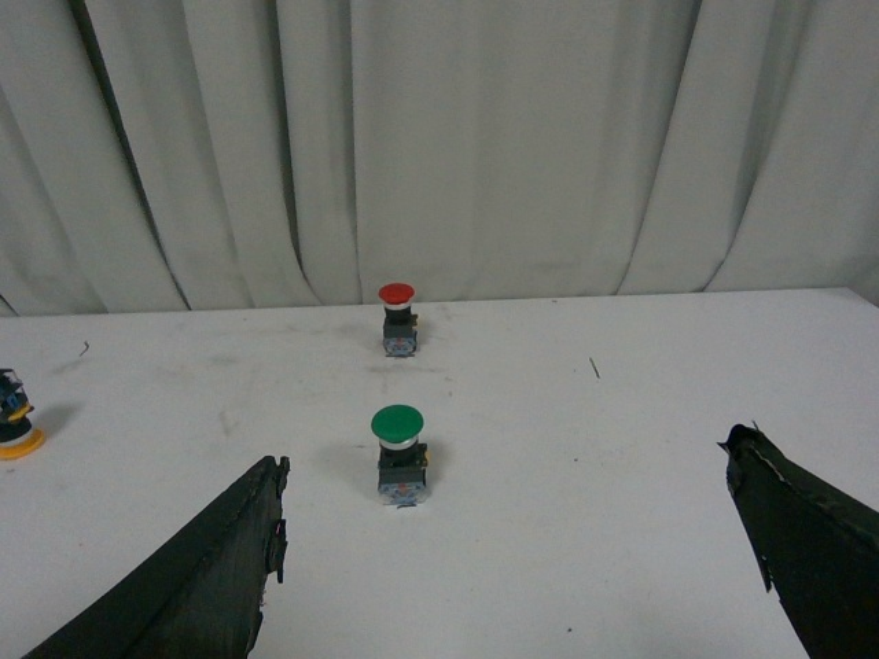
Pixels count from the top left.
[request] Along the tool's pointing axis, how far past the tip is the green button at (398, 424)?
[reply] ~9.5 inches
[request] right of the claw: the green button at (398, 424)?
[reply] nope
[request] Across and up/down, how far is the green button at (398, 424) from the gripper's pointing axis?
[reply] 1.5 inches to the left, 7.4 inches down
